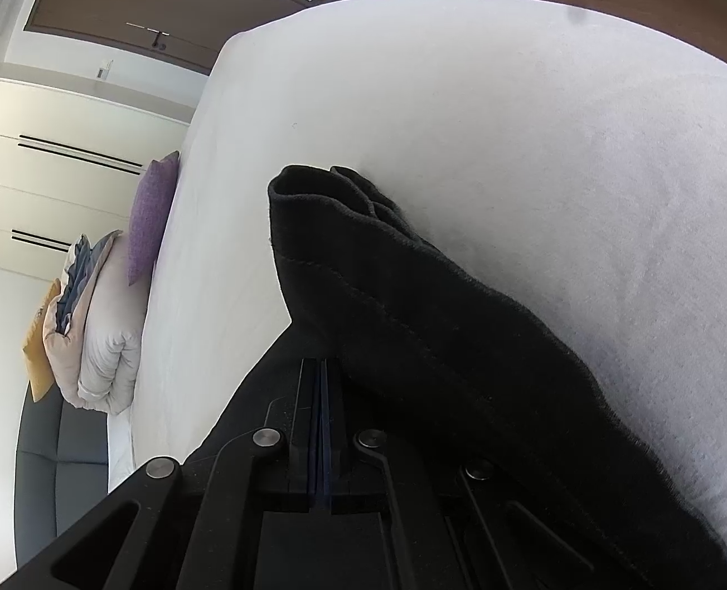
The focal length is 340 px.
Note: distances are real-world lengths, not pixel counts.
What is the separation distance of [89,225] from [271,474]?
283.8 cm

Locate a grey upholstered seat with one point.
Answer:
(55, 468)

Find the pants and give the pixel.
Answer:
[417, 312]

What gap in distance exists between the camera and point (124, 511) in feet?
0.173

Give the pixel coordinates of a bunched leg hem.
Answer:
(311, 189)

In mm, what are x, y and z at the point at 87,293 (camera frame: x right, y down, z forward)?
(-1017, -3, 998)

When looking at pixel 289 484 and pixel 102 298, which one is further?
pixel 102 298

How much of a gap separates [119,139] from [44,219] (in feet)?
2.955

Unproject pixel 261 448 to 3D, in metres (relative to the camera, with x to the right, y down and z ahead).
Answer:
(-0.025, 0.039, 0.079)

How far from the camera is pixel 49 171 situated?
159.2 centimetres

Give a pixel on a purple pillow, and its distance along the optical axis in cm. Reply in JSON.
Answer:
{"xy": [150, 217], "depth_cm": 94.5}

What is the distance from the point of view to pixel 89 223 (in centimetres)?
197.1

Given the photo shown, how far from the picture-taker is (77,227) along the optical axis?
1.939 metres

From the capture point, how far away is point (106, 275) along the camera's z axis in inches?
42.14

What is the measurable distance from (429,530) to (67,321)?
1390mm

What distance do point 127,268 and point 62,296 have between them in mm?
305

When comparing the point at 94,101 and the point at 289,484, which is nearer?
the point at 289,484

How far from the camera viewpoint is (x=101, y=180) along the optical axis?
185.9cm

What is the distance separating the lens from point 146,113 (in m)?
1.762

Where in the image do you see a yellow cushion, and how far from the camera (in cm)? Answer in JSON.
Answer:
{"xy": [38, 351], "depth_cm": 87.6}

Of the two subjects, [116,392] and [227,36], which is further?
[227,36]

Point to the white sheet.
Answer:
(501, 117)

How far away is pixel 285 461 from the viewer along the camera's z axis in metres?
0.081
